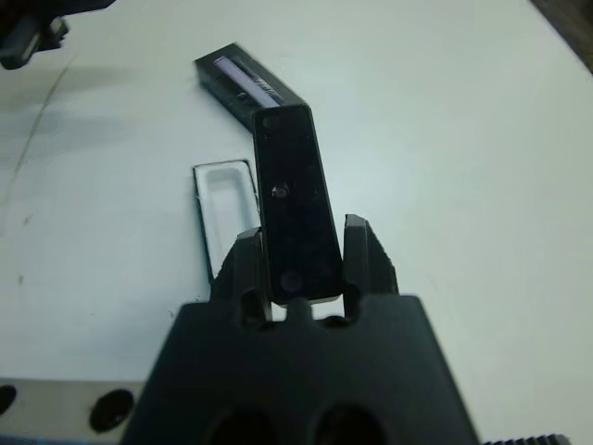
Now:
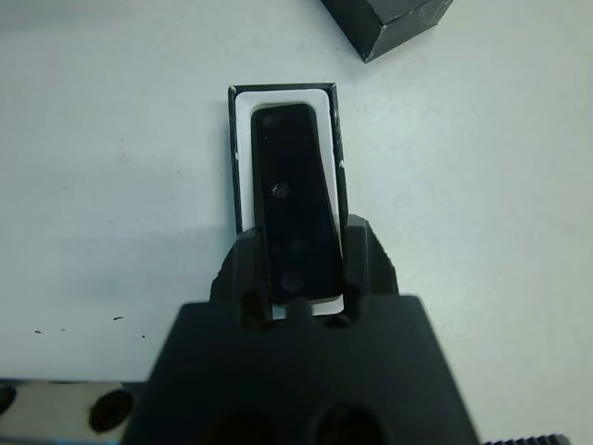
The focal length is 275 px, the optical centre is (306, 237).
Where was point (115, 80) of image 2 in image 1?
[129, 172]
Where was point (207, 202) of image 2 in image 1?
[186, 228]
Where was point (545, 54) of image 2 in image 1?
[371, 126]
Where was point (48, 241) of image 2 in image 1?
[89, 262]
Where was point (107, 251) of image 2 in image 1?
[126, 263]
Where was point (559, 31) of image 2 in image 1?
[378, 113]
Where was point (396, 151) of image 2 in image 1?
hidden
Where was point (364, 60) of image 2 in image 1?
hidden
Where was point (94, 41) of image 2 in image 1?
[116, 154]
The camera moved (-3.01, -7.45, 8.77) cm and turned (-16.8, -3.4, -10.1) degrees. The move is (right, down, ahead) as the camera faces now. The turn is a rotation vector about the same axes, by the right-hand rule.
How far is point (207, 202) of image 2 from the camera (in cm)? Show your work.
Same point in image 1: (186, 228)
Lens distortion: small
With the camera's turn undone = (186, 228) rotated by (16.8, 3.4, 10.1) degrees = (209, 125)
Parallax in y = 125 − 202 = -77 px
Pixels from centre = 125 − 237 = -112 px
Depth = (focal length × move down − pixels from centre × move ahead) / parallax = (275 × (-7.45) − (-112) × 8.77) / (-77) = (-2048.75 − (-982.24)) / (-77) = -1066.51 / (-77) = 13.9 cm
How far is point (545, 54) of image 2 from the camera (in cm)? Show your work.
Same point in image 1: (371, 126)
Lens distortion: too large to triangulate
Estimated depth ≈ 16.1 cm
